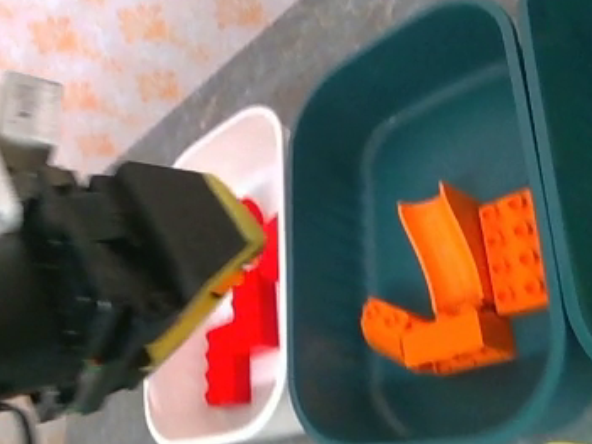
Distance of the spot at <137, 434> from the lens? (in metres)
0.608 metres
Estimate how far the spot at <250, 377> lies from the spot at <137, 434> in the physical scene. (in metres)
0.172 metres
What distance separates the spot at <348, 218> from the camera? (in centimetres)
45.7 centimetres
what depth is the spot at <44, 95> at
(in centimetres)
25.7 centimetres
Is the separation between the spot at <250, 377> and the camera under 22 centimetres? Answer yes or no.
No
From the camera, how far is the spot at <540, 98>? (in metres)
0.318 metres
